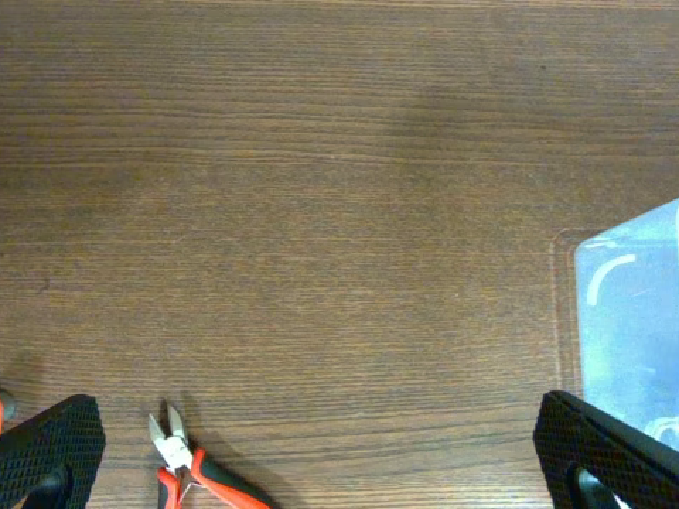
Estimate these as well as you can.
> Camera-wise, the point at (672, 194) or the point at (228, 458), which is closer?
point at (228, 458)
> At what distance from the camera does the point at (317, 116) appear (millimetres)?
270
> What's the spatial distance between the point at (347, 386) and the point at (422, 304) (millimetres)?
60
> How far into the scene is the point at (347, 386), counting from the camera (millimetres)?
244
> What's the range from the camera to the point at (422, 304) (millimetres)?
254
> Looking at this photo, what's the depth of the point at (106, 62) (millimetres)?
267
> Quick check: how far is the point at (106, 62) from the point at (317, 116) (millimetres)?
130
